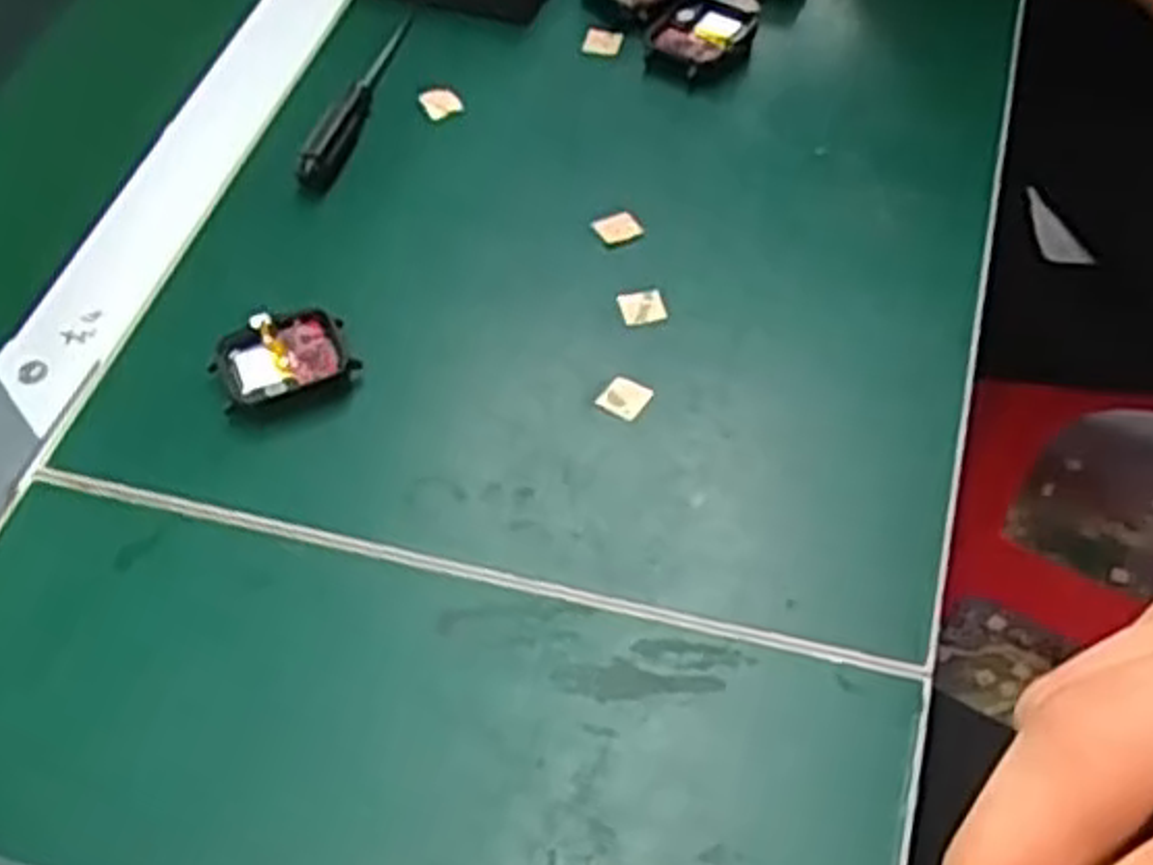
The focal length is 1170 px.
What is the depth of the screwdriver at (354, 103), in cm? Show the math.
Edge pixels: (410, 17), (298, 190)
Actual span across the line of sight ≈ 8.7 cm
Apparent span = √((410 − 298)² + (190 − 17)²) = 206 px
Depth = focal length × actual span / apparent span = 1170 × 8.7 / 206 = 49.4 cm
